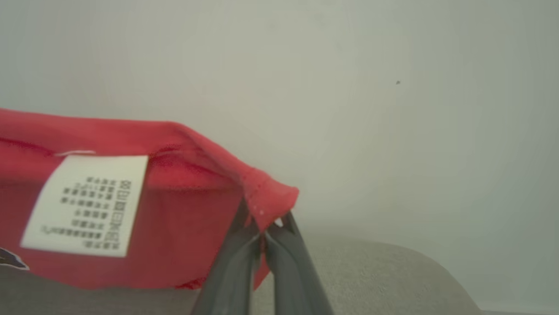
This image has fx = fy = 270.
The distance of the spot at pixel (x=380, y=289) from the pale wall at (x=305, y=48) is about 13.1 inches.
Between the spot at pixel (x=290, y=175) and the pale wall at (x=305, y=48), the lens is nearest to the pale wall at (x=305, y=48).
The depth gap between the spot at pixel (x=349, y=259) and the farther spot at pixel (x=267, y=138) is 3.9 inches.
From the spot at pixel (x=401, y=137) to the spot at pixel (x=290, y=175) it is 7.5 inches.
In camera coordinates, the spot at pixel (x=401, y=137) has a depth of 17.4 inches.
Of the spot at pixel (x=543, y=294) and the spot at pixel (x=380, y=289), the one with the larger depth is the spot at pixel (x=543, y=294).
